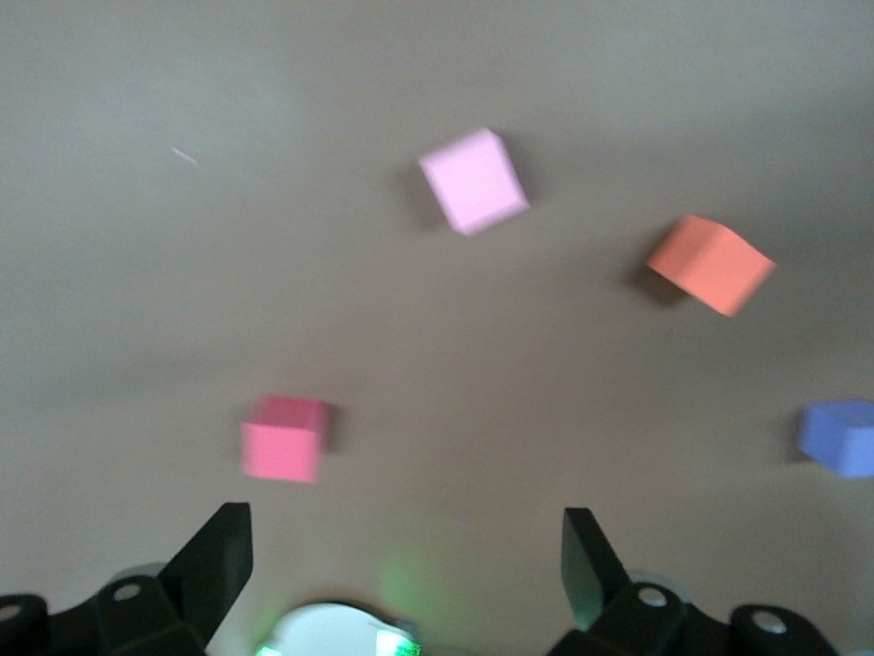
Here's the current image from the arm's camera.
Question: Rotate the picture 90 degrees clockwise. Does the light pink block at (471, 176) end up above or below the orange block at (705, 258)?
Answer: above

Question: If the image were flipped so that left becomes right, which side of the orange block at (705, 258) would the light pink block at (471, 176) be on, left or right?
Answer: right

